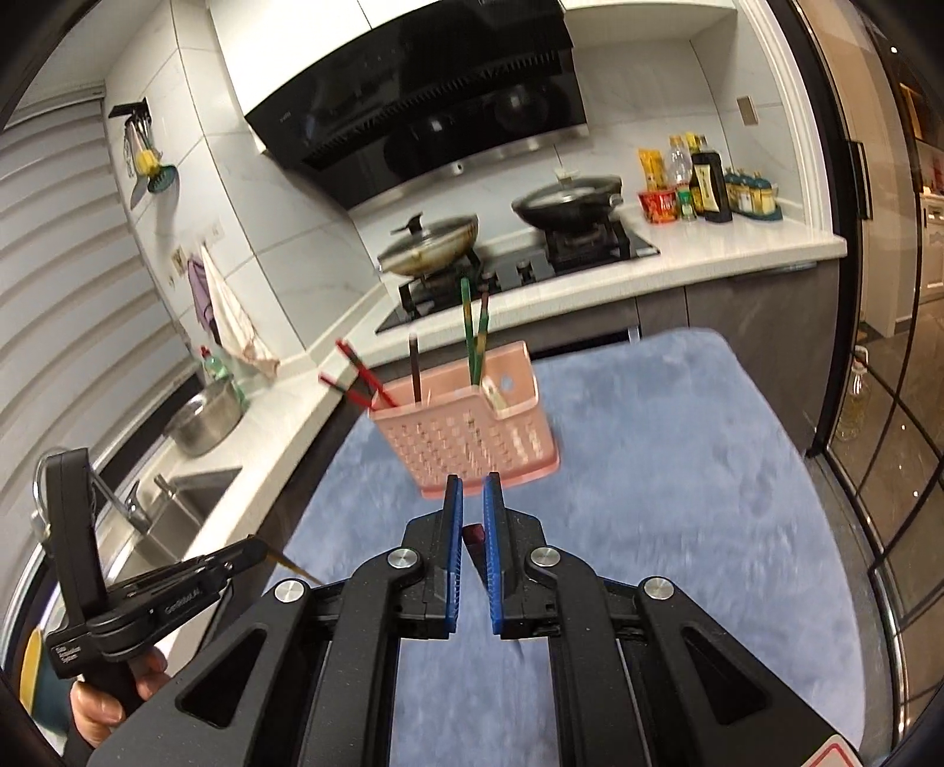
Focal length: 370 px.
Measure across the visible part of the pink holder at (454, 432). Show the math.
Actual span ≈ 15.3 cm
Edges: (443, 365), (481, 486)
Span in the image = sqrt((481 - 443)^2 + (486 - 365)^2) = 127 px
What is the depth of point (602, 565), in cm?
30.3
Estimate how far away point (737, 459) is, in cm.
32.1
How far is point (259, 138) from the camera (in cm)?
74.3
